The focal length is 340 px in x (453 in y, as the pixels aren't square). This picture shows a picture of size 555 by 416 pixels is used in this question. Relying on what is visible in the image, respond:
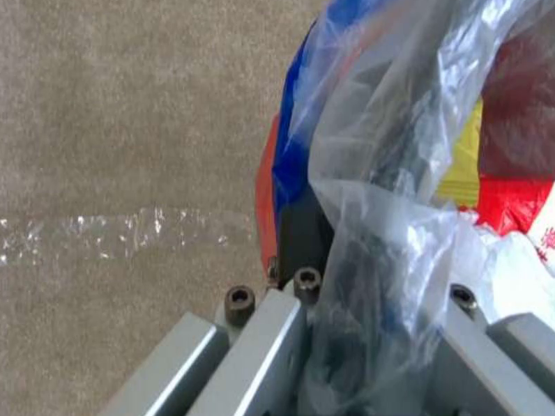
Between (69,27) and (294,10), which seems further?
(294,10)

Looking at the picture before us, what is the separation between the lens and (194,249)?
46.1 cm

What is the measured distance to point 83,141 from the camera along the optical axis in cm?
43.3

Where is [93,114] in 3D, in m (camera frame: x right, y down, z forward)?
(-0.234, -0.090, 0.439)

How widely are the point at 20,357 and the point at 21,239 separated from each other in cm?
10.0

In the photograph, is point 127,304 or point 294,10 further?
point 294,10

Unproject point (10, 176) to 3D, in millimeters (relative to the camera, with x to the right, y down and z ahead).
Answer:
(-312, -28, 407)

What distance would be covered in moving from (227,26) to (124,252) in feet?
0.918

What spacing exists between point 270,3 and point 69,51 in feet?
0.935

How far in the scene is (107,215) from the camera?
0.434m

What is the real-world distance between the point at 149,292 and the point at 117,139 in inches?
6.02

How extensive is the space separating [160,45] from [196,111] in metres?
0.084

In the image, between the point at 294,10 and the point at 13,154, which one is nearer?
the point at 13,154

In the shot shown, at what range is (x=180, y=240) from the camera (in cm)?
45.7

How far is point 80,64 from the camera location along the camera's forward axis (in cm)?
43.9

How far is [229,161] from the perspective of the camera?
0.486 metres

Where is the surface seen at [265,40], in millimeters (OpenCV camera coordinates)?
(-17, -193, 519)

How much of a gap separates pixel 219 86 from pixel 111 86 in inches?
5.53

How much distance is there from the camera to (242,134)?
19.49 inches

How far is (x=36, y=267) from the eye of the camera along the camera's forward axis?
0.407 meters

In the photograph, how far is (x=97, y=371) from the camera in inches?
16.39
